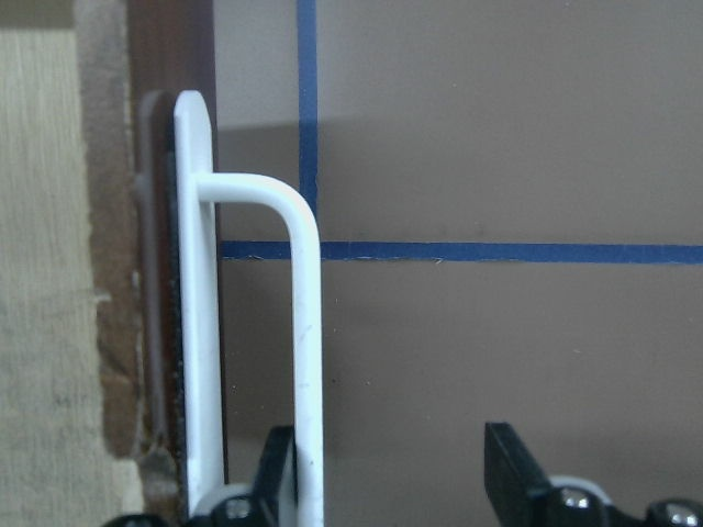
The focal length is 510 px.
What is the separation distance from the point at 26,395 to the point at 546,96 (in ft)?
0.840

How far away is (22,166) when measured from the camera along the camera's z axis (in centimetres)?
15.5

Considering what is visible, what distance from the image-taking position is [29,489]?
16.1 cm

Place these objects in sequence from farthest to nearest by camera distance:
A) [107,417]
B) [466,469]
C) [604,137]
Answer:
[466,469] → [604,137] → [107,417]

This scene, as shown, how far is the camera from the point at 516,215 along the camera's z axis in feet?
0.865

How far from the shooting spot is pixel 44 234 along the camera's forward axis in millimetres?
156

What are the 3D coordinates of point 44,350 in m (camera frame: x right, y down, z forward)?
(-0.099, 0.028, 0.159)

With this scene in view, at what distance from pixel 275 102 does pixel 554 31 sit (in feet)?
0.481

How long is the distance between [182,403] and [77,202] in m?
0.069

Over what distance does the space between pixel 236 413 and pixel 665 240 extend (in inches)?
9.70

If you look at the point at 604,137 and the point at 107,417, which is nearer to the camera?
the point at 107,417

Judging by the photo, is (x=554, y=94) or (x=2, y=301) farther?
(x=554, y=94)

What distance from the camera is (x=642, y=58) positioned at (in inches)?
9.92

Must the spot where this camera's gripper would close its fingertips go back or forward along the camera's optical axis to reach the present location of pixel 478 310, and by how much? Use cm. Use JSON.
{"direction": "forward", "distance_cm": 11.0}

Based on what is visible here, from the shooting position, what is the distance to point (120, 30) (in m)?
0.136

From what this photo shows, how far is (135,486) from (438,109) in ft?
0.698

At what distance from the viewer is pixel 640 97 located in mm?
254

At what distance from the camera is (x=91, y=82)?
13.6 cm

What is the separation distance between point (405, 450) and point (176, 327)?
179 millimetres

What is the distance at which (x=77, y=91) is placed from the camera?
150 millimetres

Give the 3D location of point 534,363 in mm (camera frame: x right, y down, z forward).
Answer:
(93, 55, 269)

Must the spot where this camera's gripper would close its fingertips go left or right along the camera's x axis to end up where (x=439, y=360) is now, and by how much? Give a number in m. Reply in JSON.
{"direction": "right", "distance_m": 0.033}

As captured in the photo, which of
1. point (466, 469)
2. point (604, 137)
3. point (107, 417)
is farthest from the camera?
point (466, 469)

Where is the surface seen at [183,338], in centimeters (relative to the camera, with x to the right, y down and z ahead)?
(-4.9, 2.2, 14.3)

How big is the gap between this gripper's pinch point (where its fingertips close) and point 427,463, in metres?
0.133

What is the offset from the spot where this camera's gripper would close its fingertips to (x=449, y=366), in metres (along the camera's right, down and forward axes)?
(0.039, -0.003, 0.114)

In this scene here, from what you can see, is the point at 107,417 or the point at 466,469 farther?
the point at 466,469
